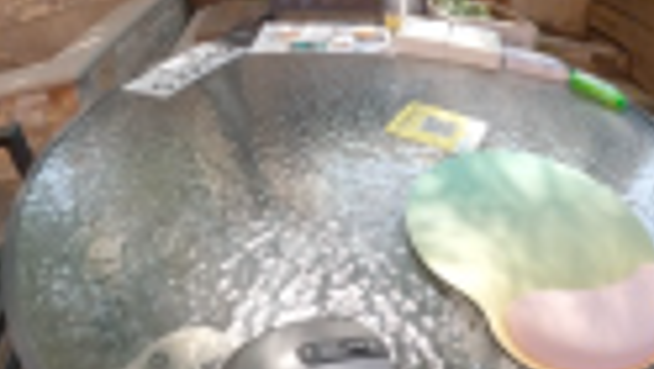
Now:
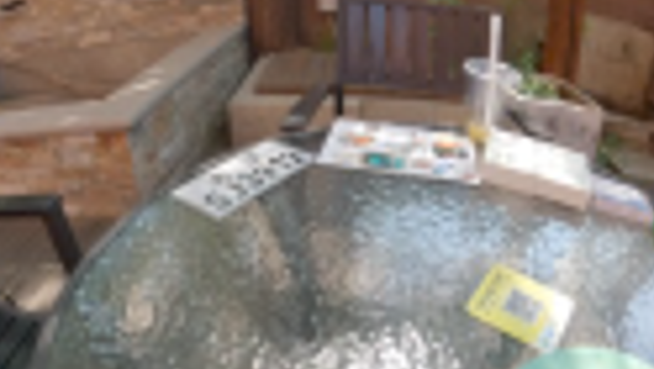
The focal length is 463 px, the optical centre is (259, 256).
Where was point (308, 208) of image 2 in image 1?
[244, 86]
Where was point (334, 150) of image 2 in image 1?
[264, 43]
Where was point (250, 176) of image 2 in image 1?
[190, 66]
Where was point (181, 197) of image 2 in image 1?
[130, 89]
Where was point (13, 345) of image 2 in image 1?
out of view
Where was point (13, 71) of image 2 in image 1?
out of view
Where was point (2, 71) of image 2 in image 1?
out of view
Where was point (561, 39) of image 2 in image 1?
out of view
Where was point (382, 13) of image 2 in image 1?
out of view
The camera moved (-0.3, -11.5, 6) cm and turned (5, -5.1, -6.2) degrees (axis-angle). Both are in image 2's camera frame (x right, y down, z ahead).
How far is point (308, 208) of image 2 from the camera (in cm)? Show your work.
Match in image 1: (244, 86)
Lens distortion: too large to triangulate
Depth ≈ 50.3 cm
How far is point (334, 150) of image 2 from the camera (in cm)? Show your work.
Match in image 1: (264, 43)
Lens distortion: too large to triangulate
Depth ≈ 61.0 cm
